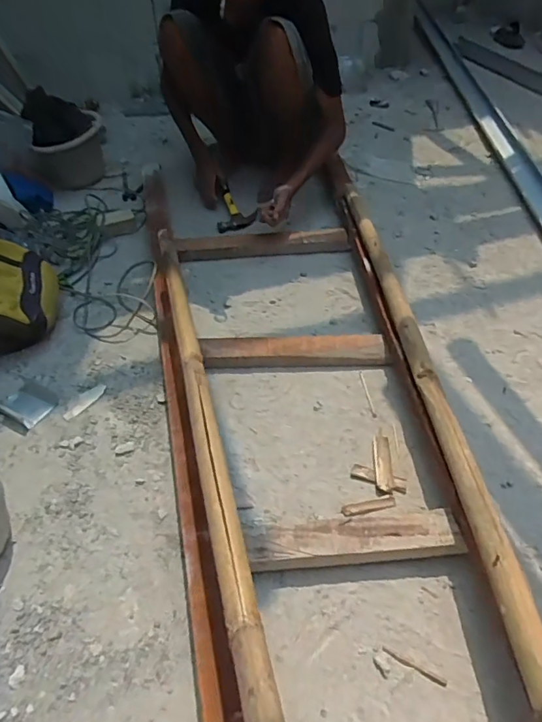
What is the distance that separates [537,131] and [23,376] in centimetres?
188.7

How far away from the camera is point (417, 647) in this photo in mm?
690

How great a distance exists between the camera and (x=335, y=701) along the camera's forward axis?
2.133 feet

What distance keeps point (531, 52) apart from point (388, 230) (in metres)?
1.615

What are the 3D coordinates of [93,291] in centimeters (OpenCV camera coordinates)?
(-45.4, -17.8, 125.5)

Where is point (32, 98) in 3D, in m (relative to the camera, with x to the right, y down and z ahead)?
(-0.657, -0.725, 1.353)

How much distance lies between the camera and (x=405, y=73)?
221.4 cm

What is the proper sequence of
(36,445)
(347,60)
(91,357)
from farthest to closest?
(347,60) → (91,357) → (36,445)

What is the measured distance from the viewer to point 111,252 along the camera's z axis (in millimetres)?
1320

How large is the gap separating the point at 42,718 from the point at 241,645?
364mm

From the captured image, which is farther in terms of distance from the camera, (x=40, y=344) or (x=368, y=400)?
(x=40, y=344)

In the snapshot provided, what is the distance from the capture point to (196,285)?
125.5cm

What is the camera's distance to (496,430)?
0.933 meters

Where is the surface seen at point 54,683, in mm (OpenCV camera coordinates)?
(-293, 436, 664)

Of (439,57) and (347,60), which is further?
(439,57)

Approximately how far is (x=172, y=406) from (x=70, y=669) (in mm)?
406

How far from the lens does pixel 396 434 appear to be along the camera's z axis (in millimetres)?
921

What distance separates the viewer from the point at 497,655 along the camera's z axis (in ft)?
2.235

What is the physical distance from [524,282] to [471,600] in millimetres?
811

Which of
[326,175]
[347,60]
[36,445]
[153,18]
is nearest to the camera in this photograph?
[36,445]

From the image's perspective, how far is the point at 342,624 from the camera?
709 millimetres

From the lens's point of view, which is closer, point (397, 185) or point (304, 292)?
point (304, 292)

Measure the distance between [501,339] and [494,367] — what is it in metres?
0.092
